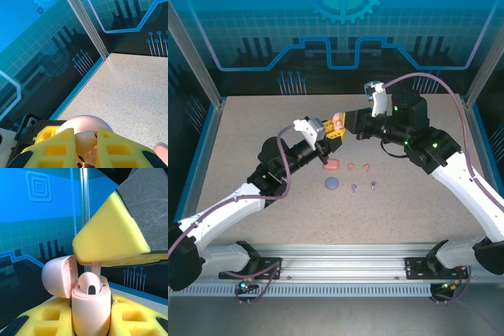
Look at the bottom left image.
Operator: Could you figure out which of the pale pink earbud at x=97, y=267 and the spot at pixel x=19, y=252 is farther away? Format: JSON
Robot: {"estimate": "spot at pixel x=19, y=252"}
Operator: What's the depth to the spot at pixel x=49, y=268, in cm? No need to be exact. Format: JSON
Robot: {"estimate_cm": 7}
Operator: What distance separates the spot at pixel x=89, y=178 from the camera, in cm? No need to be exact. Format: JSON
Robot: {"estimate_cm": 75}
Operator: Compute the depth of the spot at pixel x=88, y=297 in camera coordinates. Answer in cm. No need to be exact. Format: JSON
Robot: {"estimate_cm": 6}
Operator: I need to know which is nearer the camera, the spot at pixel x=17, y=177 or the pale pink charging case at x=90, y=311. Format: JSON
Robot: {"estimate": "pale pink charging case at x=90, y=311"}
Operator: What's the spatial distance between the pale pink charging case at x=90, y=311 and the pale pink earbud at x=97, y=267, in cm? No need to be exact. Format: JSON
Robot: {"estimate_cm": 3}
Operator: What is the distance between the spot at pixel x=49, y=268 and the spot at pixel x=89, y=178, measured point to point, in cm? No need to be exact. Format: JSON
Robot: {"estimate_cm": 80}
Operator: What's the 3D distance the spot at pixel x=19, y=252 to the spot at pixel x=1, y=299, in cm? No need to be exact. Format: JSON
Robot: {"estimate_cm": 19}
